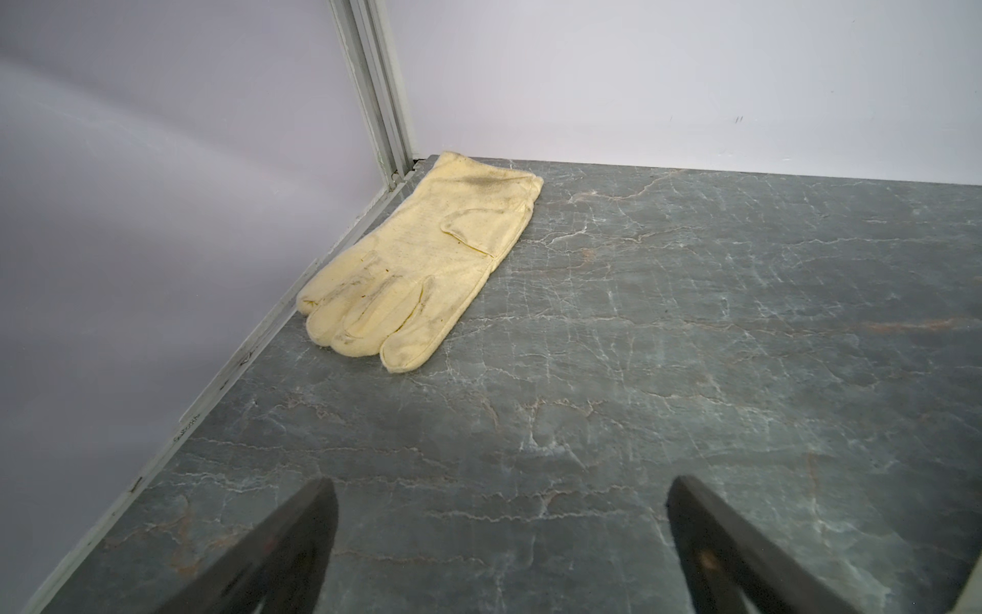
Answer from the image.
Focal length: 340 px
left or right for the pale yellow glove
left
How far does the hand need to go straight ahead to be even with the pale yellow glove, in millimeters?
around 208mm
